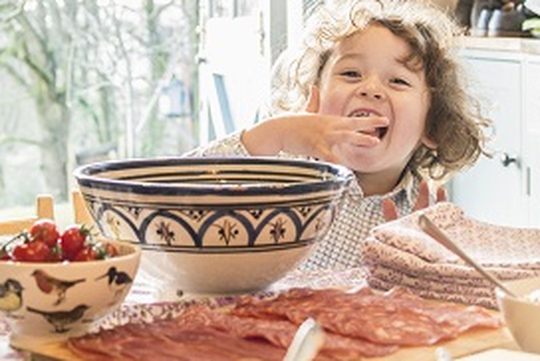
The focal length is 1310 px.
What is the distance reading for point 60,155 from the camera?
5.51 meters

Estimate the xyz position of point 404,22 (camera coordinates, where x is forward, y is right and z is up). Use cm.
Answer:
(207, 21, 25)

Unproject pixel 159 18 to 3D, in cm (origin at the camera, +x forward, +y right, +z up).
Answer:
(547, -46, 68)

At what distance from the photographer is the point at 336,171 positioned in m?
1.31

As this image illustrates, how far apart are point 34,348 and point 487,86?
2.61m

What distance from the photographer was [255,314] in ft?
3.62

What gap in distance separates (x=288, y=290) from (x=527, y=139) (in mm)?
2151

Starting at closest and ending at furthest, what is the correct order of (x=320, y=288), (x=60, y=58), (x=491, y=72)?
(x=320, y=288), (x=491, y=72), (x=60, y=58)

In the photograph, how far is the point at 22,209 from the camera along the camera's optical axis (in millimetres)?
5502

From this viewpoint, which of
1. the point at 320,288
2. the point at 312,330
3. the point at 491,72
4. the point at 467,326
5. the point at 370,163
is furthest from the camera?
the point at 491,72

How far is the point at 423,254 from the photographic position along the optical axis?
1.27m

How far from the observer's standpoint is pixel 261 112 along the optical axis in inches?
156

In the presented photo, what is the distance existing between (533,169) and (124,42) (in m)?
2.54

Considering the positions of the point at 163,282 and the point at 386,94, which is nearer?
the point at 163,282

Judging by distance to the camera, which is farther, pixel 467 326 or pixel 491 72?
pixel 491 72

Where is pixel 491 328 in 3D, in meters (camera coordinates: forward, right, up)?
(1.08, 0.18, -0.12)

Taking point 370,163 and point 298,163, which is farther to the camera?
point 370,163

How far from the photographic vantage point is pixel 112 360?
0.96 metres

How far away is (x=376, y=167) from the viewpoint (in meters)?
1.99

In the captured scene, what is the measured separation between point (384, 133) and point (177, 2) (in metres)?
3.59

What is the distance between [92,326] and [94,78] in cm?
444

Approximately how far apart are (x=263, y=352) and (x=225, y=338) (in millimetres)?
47

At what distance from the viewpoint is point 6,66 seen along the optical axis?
17.5 feet
